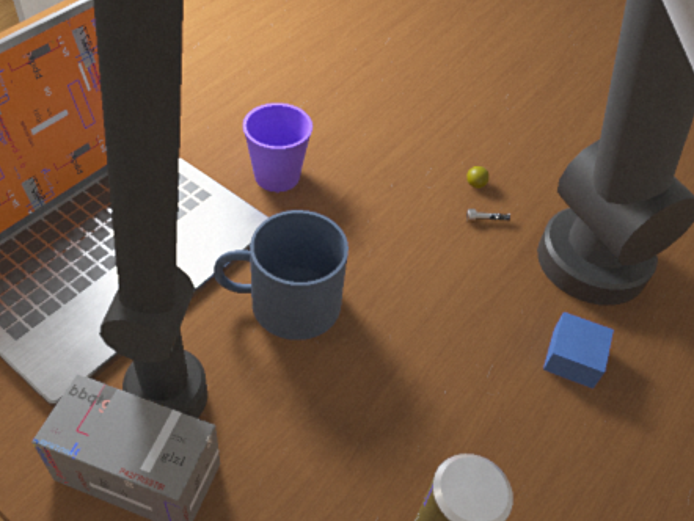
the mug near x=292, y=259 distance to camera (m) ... 0.747
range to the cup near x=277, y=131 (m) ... 0.835
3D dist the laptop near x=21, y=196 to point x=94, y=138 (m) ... 0.105
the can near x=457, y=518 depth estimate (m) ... 0.472
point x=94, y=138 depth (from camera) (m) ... 0.785
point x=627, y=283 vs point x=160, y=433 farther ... point x=627, y=283
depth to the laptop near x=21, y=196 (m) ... 0.738
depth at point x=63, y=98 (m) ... 0.737
